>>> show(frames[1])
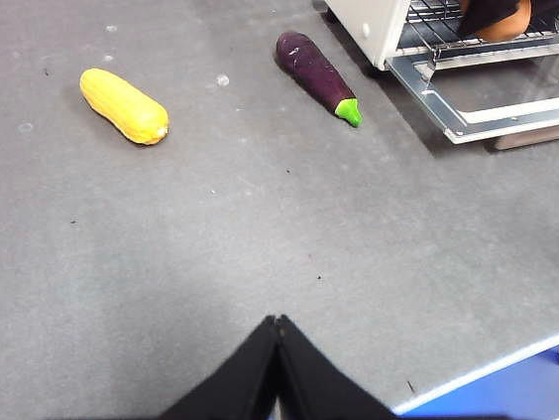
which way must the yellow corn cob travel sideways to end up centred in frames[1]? right
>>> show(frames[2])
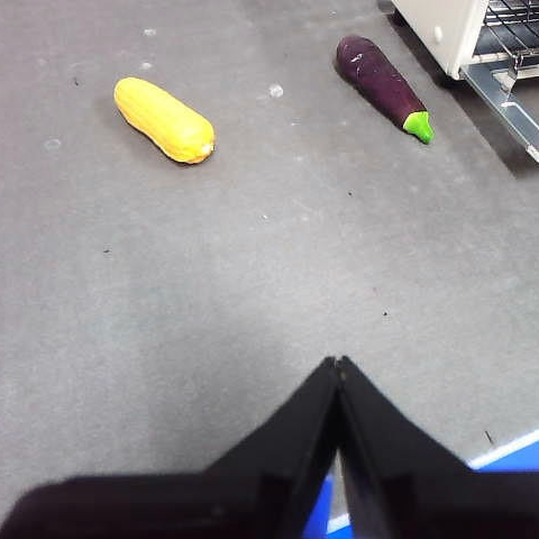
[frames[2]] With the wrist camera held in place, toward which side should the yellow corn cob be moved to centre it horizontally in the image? right
